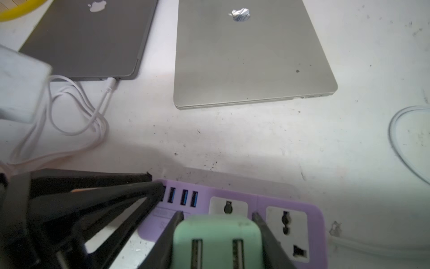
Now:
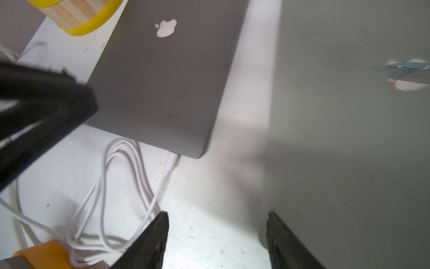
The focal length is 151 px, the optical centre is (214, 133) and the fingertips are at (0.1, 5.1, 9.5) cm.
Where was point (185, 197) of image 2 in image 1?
[124, 105]
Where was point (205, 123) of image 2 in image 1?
[134, 53]
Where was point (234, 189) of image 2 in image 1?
[159, 89]
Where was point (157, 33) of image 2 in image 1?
[90, 10]
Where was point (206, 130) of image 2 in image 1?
[135, 59]
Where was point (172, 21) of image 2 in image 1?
[102, 2]
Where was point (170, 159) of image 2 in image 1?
[109, 81]
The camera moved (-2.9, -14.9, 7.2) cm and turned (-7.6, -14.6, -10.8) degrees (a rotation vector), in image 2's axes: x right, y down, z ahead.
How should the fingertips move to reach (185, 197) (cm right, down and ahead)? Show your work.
Same point in image 1: (124, 105)
Lens distortion: small
Corrected for the turn = (124, 105) rotated by (7.6, 14.6, 10.8) degrees = (176, 76)
Parallax in y = 76 - 197 = -121 px
Pixels from centre = 76 - 133 = -57 px
Depth = (focal length * move down - pixels from centre * move ahead) / parallax = (151 * (-14.9) - (-57) * 7.2) / (-121) = (-2249.9 - (-410.4)) / (-121) = -1839.5 / (-121) = 15.2 cm
Right of the camera ≈ -3.0 cm
Down from the camera ≈ 6.0 cm
From the fingertips = (right, down, depth) - fingertips = (-3.0, 6.0, 15.2) - (0.1, 5.1, 9.5) = (-3.1, 0.9, 5.7) cm
Would closing now pinch that exact spot? no
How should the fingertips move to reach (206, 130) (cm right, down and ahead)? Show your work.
Same point in image 1: (135, 59)
Lens distortion: small
Corrected for the turn = (135, 59) rotated by (7.6, 14.6, 10.8) degrees = (191, 30)
Parallax in y = 30 - 130 = -100 px
Pixels from centre = 30 - 133 = -103 px
Depth = (focal length * move down - pixels from centre * move ahead) / parallax = (151 * (-14.9) - (-103) * 7.2) / (-100) = (-2249.9 - (-741.6)) / (-100) = -1508.3 / (-100) = 15.1 cm
Right of the camera = (x - centre x) * depth / focal length = (206 - 214) * 15.1 / 151 = -0.8 cm
Down from the camera = (y - centre y) * depth / focal length = (130 - 133) * 15.1 / 151 = -0.3 cm
From the fingertips = (right, down, depth) - fingertips = (-0.8, -0.3, 15.1) - (0.1, 5.1, 9.5) = (-0.9, -5.4, 5.6) cm
Would closing now pinch that exact spot? no
